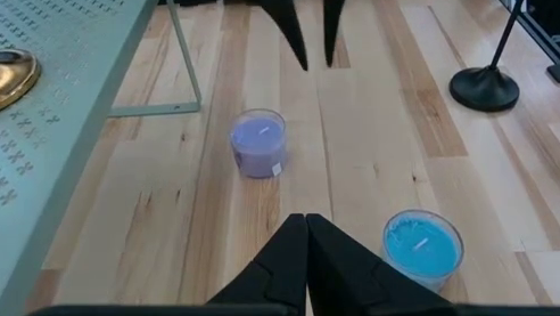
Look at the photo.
### quick check: pixel (381, 276) or pixel (444, 229) closer to cam?
Pixel (381, 276)

### which one closer to camera, pixel (304, 244) or pixel (550, 123)?
Pixel (304, 244)

### From where this photo was taken, how far away is pixel (76, 51)?
23 cm

### Farther one, pixel (295, 274) or pixel (11, 148)?
Pixel (11, 148)

